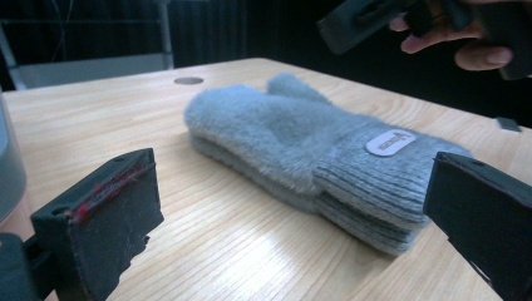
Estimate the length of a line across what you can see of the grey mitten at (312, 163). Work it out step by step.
Actual size ≈ 7.5 cm
Opposite edges: (292, 204), (340, 109)
Size in pixels = √((340 - 292)² + (204 - 109)²) = 106 px
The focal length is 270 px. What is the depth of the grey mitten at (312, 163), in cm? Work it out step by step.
Depth = focal length · actual size / size in pixels = 270 · 7.5 / 106 = 19.1 cm
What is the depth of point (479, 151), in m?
0.294
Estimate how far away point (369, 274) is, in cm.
15.1
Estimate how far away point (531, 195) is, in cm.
6.3
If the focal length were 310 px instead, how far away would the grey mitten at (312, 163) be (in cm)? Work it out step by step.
Depth = focal length · actual size / size in pixels = 310 · 7.5 / 106 = 21.9 cm
